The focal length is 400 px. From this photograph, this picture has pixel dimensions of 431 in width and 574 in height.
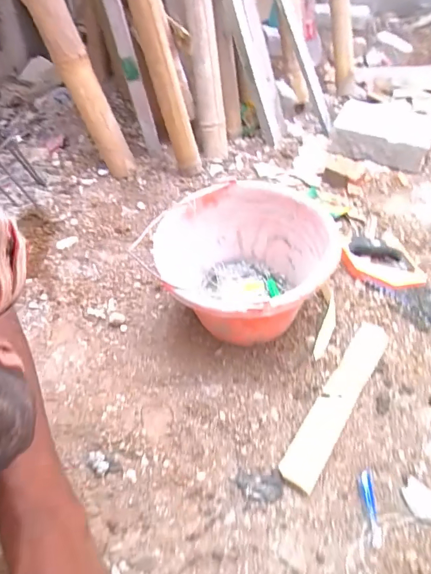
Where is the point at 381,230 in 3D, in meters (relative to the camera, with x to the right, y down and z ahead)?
(0.322, -0.111, 0.773)

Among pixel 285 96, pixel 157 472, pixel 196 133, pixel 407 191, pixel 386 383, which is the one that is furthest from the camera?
pixel 285 96

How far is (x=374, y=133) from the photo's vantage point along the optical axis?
901mm

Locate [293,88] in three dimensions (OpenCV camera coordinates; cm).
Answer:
(21.0, -53.6, 105.5)

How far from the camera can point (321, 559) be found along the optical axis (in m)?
0.414

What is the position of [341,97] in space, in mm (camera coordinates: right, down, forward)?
(358, -542, 1121)

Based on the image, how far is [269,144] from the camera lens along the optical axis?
0.967m

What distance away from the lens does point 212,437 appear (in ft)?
1.667

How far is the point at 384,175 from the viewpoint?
871 millimetres

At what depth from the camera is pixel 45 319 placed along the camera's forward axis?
2.057 ft

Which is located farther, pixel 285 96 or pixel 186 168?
pixel 285 96

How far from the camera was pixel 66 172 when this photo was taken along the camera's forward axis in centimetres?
89.2

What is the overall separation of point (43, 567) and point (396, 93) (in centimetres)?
129.2

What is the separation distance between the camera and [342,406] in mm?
507

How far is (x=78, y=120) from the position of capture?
1.117 meters

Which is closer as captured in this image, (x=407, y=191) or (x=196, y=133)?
(x=407, y=191)

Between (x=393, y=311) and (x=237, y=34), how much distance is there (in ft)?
2.307

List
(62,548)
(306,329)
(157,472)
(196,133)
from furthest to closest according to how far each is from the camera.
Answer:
1. (196,133)
2. (306,329)
3. (157,472)
4. (62,548)

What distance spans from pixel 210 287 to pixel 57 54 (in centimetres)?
52.3

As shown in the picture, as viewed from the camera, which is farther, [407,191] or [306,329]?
[407,191]

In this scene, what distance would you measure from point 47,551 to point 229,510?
25.9 cm

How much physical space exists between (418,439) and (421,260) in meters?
0.337

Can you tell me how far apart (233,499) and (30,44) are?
66.23 inches
